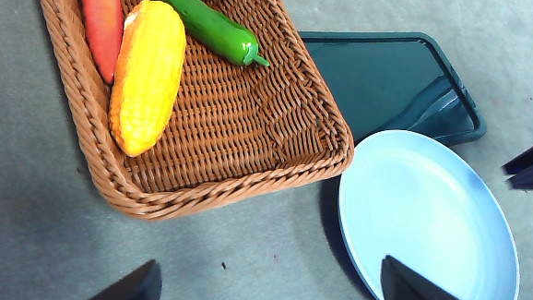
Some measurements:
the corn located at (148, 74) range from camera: 295 millimeters.
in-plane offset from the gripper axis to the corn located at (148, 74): 89 millimeters left, then 30 millimeters up.
